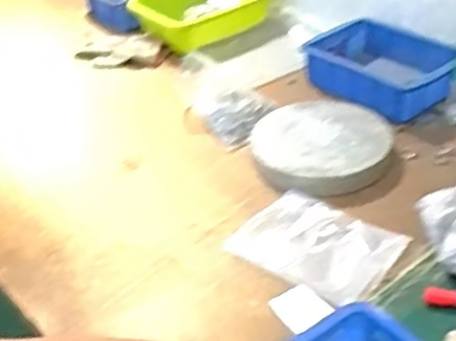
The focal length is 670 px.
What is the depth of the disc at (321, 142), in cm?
101.6
